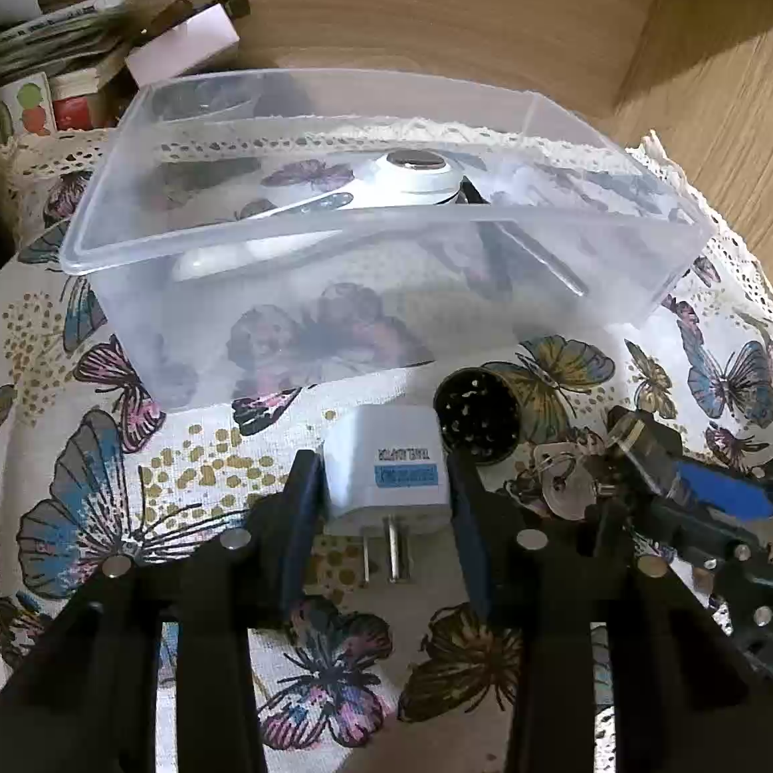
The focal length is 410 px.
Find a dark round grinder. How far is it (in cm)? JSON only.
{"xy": [476, 413], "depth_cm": 13.7}
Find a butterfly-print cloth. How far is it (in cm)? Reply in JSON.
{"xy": [73, 515], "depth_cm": 9.8}
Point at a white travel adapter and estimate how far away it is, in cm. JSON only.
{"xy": [385, 472], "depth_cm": 9.6}
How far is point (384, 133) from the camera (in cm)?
26.8
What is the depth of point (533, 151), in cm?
25.8
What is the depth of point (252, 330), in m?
0.11
